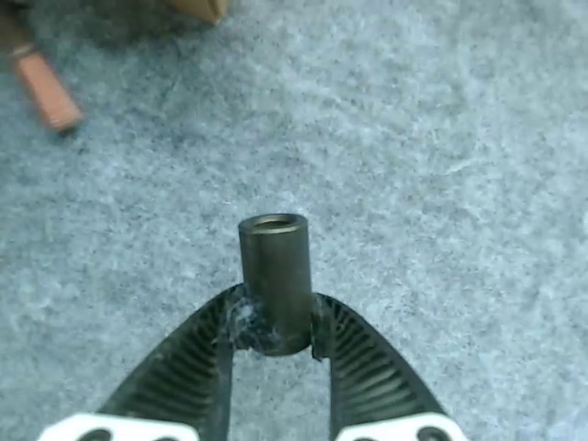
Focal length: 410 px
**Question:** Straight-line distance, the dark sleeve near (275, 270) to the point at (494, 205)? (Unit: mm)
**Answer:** 95 mm

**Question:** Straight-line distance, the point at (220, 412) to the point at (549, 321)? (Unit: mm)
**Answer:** 130 mm

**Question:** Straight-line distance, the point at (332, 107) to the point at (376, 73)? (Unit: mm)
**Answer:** 21 mm

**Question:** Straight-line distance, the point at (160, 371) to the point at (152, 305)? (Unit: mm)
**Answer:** 71 mm

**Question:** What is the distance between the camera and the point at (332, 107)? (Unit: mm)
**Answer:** 152 mm

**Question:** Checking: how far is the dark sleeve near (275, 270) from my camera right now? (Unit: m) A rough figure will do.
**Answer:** 0.10 m

